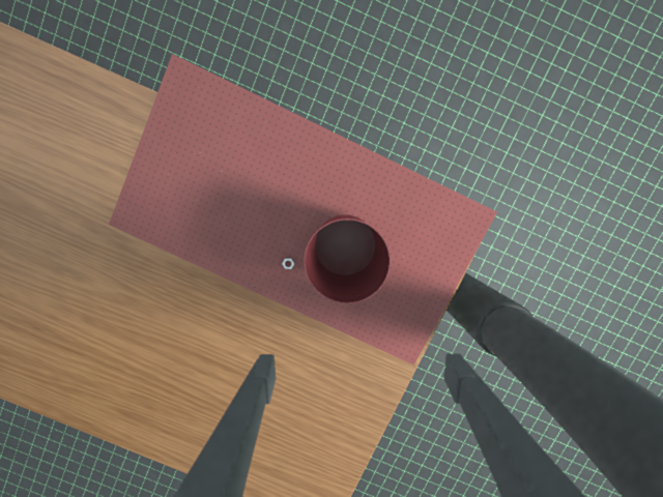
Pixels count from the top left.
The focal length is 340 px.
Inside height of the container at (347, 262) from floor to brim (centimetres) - 14 cm
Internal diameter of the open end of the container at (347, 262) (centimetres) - 10 cm
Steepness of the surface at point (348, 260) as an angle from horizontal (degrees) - 0°
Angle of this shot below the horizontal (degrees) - 82°
